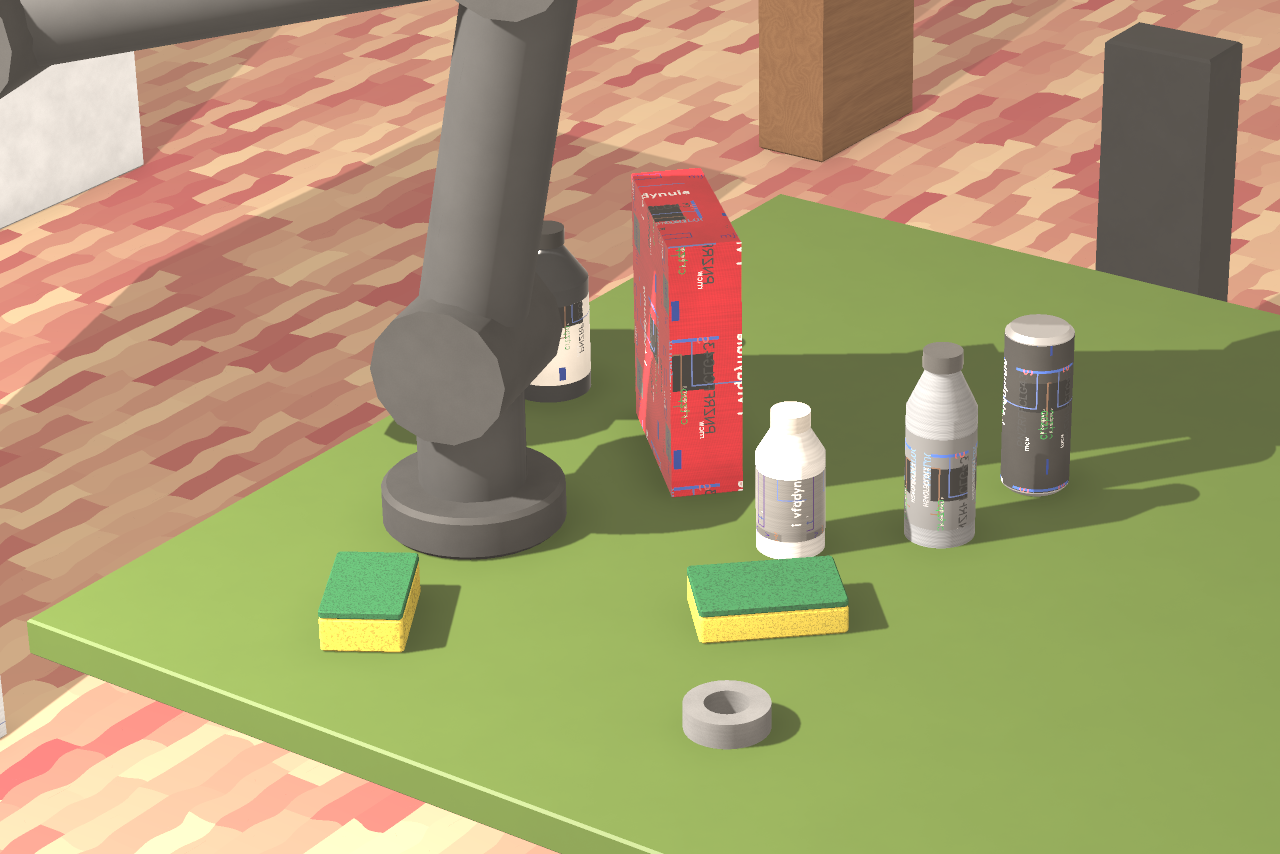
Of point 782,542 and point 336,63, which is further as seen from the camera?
point 336,63

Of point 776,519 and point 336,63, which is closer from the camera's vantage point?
point 776,519

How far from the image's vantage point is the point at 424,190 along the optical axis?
552.4 cm

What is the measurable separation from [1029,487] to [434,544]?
1.516 feet

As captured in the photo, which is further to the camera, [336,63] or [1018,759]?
[336,63]

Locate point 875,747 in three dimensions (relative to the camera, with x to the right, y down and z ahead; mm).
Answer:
(159, 217, 2346)

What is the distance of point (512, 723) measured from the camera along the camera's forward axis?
238.4 cm

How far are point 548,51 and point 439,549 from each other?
39.7 centimetres

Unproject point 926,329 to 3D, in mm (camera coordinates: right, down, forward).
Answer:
(245, -83, 2969)

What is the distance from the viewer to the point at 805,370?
2.898 meters

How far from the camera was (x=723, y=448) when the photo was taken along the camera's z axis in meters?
2.679

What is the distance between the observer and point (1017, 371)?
2638 millimetres

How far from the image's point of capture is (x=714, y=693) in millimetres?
2380

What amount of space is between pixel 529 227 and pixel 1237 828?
0.677 m

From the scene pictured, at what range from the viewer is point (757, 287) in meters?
3.057

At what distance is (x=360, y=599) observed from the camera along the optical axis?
2480 mm

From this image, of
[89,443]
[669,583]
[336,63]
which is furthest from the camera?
[336,63]

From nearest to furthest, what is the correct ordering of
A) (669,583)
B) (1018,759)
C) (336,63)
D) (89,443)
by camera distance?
(1018,759), (669,583), (89,443), (336,63)

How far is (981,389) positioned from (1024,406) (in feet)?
0.698

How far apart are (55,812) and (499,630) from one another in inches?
58.58

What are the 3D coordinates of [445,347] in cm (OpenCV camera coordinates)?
(-14.2, -5.8, 253.7)

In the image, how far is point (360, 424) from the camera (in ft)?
15.575

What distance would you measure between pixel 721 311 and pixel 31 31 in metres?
0.555
